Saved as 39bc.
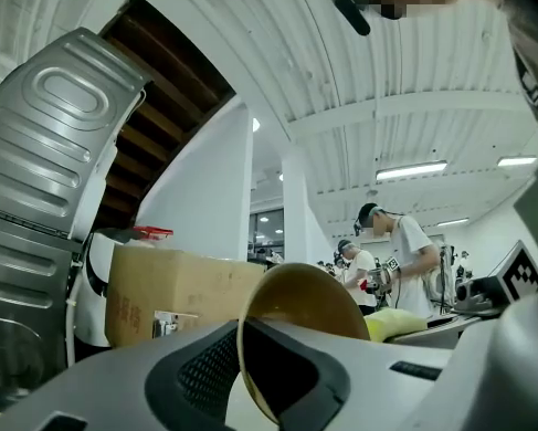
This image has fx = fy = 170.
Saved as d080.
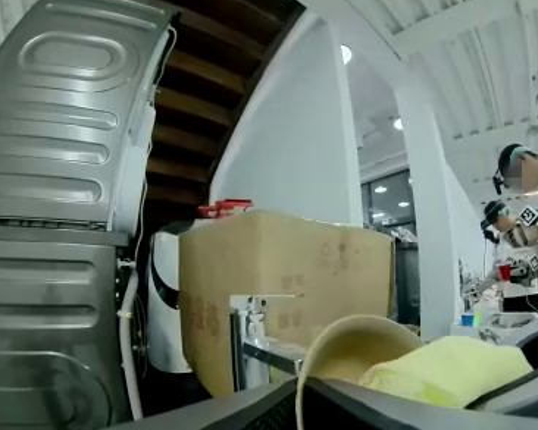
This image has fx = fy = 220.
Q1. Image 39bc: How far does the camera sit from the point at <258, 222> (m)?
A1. 5.09 m.

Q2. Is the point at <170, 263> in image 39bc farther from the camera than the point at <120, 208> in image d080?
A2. No.

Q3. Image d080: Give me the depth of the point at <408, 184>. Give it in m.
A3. 3.88 m.

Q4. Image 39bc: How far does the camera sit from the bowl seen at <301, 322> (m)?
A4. 0.14 m.

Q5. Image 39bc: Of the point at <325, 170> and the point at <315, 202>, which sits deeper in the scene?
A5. The point at <315, 202>.

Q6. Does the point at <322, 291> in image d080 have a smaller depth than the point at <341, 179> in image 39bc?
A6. Yes.

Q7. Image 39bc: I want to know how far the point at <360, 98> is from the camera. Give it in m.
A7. 1.57 m.

